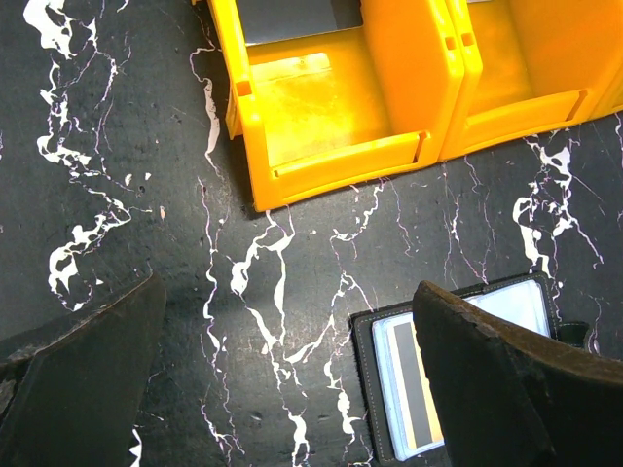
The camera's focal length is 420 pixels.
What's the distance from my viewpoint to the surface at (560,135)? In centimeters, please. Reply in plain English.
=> The camera is separated from the surface at (560,135) by 33.4 centimetres.
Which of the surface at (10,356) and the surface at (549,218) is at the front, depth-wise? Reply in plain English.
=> Between the surface at (10,356) and the surface at (549,218), the one that comes first in depth is the surface at (10,356).
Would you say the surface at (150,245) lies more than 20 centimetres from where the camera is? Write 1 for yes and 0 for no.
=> 1
